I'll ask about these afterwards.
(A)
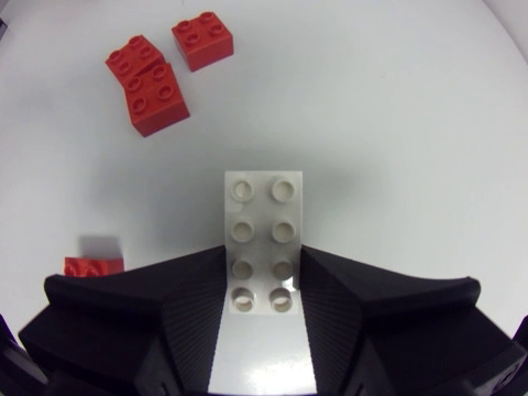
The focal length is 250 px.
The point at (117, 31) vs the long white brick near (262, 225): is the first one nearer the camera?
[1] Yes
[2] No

2

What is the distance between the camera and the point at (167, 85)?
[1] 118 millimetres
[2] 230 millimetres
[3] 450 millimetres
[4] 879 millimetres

1

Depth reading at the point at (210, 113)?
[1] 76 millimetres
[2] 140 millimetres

2

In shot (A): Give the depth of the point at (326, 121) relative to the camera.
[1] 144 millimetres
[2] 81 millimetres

1

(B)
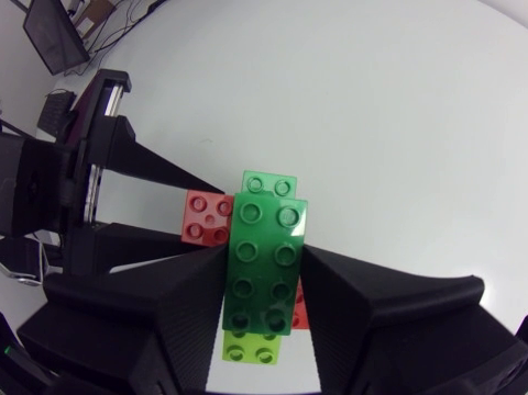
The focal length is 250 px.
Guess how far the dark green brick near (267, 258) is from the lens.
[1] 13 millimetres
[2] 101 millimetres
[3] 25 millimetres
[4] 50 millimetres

2

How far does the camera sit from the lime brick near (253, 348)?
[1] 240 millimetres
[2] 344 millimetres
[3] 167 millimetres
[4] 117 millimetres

4

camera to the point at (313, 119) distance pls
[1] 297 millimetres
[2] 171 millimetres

1

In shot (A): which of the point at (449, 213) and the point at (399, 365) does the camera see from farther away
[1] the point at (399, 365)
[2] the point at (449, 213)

2

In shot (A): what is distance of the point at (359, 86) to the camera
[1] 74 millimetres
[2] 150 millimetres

2

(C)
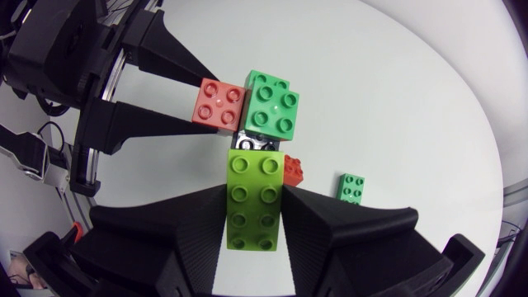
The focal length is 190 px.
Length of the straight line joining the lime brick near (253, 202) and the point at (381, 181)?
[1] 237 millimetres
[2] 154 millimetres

1

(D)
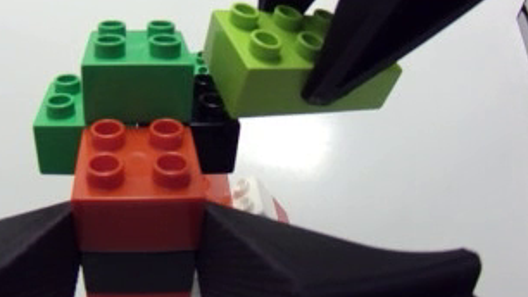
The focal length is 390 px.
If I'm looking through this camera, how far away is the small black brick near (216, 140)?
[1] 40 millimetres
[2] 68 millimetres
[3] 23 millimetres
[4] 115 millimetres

4

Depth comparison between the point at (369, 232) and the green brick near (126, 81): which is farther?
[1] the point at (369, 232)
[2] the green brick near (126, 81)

1

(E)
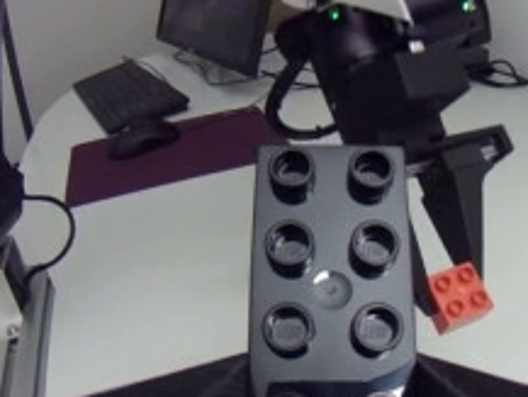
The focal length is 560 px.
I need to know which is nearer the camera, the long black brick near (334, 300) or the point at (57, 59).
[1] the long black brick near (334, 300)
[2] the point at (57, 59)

1

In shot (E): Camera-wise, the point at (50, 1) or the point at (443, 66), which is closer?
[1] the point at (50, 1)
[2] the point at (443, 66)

2

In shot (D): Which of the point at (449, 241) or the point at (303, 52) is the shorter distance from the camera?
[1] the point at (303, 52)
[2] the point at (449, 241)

1

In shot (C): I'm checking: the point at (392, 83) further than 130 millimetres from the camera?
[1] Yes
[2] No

1

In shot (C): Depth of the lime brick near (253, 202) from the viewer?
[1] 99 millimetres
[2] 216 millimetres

1

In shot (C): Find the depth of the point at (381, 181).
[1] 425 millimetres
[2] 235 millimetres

2

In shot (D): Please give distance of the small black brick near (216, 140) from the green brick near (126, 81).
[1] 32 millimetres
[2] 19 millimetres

1

